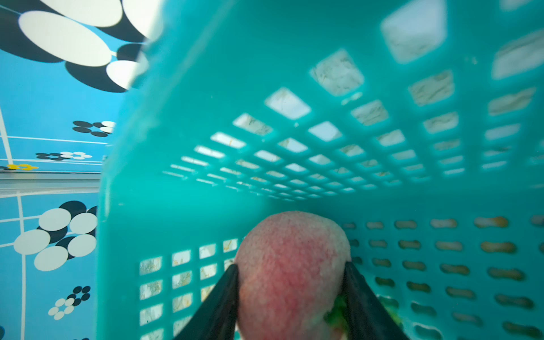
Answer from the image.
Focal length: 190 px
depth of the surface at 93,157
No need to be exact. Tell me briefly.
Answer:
394mm or so.
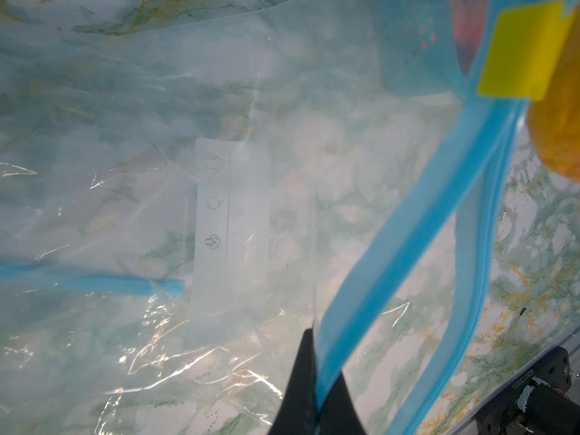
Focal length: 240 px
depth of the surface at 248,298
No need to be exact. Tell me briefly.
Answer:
234mm or so.
